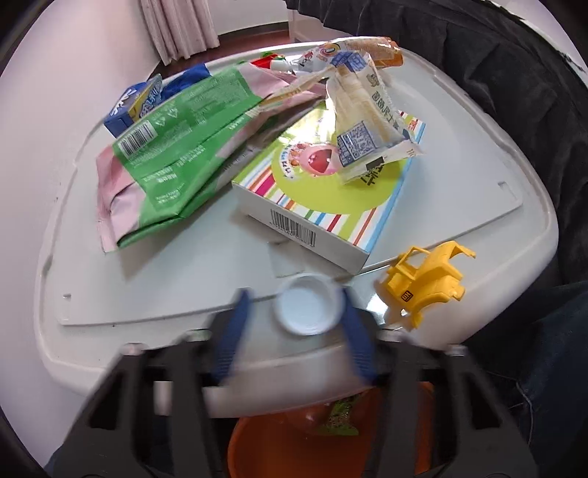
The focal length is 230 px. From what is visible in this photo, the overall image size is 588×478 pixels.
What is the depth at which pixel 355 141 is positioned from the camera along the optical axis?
0.355ft

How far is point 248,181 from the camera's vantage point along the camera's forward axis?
0.399 feet

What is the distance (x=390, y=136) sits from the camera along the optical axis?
9.9 centimetres

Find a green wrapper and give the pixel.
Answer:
[338,419]

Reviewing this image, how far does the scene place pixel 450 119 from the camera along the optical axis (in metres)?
0.196

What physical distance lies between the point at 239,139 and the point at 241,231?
6.3 centimetres

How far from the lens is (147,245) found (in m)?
0.148

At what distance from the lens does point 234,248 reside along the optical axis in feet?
0.470

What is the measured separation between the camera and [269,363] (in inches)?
4.31

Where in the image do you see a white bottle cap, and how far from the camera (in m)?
(306, 311), 0.116 m

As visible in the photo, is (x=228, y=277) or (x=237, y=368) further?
(x=228, y=277)

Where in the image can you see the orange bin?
[294,449]

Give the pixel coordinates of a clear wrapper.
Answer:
[364, 114]

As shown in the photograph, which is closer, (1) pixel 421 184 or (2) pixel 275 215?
(2) pixel 275 215

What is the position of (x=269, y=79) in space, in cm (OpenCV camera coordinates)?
(-2.5, -14.5, 16.8)

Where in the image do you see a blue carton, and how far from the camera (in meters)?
[136, 107], 0.165 meters

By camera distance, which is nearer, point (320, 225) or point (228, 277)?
point (320, 225)

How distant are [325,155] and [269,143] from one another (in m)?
0.053

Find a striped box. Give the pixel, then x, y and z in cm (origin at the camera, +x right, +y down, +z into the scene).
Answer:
(331, 206), at (1.7, -1.6, 11.1)

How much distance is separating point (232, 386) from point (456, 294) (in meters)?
0.124

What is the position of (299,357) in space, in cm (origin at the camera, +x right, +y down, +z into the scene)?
(0.2, 6.4, 11.0)

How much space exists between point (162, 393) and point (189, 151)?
173 mm

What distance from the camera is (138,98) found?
166 mm
